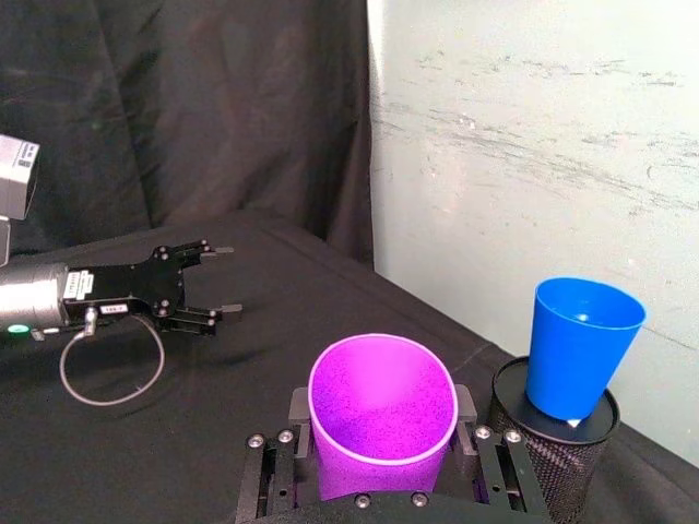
From the look of it, pixel (620,465) is 36.0 centimeters from the camera.
The z-distance from the camera to pixel (279,195) is 91.6 centimeters.
The vector from pixel (620,465) to pixel (271,350) has a length of 35.3 centimeters.
Comparing pixel (321,122) and pixel (156,473), the more distant object is pixel (321,122).
The distance of pixel (279,195) from pixel (321,122) is about 17.6 centimeters.
The direct distance between pixel (558,265) and pixel (156,473) works out to 63.7 centimeters.
In camera coordinates, pixel (103,75) has a depth of 68.8 centimeters.
Between pixel (558,265) and pixel (271,350), the one more in the foreground is pixel (271,350).
